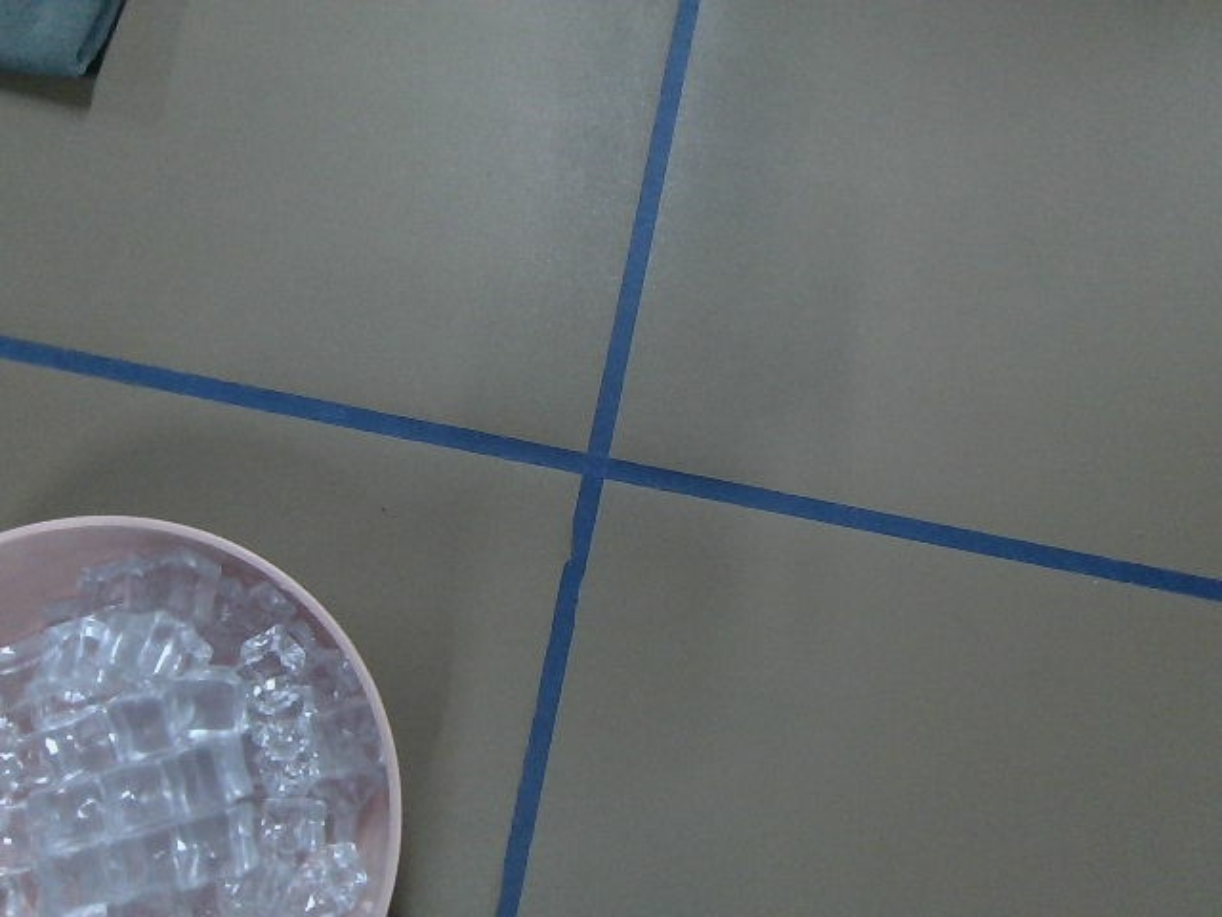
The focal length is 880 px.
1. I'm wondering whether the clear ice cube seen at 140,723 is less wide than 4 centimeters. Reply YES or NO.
YES
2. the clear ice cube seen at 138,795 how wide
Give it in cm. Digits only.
2.3
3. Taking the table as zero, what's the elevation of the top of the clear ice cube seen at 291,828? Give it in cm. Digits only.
5.4
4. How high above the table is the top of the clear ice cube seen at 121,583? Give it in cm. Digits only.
6.1
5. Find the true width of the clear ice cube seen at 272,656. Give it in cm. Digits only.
2.3
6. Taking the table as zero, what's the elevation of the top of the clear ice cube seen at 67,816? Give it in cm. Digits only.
5.8
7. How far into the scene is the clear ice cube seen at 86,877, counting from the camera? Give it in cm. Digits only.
31.9
